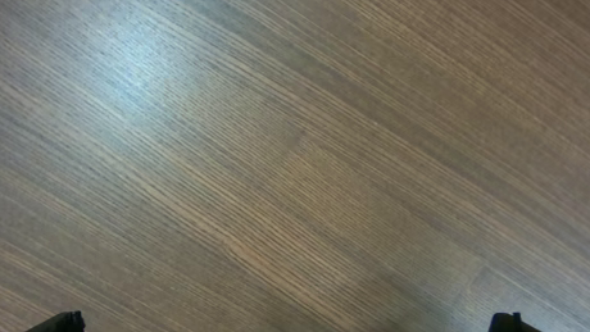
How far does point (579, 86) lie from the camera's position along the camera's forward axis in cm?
31.3

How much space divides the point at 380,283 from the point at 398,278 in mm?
14

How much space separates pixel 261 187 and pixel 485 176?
0.536 feet

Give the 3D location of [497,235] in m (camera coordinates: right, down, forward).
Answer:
(0.148, 0.051, 0.305)

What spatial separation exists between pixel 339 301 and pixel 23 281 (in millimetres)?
215

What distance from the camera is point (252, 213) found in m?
0.287

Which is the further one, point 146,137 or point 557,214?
point 557,214

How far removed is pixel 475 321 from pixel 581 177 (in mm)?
134

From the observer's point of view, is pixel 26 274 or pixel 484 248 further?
pixel 484 248

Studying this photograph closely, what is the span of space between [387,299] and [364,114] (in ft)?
0.436

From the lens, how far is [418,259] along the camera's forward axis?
29.8 cm

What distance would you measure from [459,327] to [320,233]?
0.413ft

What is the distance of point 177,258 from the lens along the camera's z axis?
11.06 inches

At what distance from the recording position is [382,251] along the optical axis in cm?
29.6

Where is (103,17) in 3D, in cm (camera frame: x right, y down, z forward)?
(-12.8, -9.9, 27.9)

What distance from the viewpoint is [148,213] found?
27.9 centimetres

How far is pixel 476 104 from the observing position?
305 millimetres

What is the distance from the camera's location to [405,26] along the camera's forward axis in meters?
0.301

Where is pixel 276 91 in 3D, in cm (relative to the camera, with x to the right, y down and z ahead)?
(-1.3, -5.1, 29.0)

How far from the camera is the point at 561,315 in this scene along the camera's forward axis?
30.9 cm
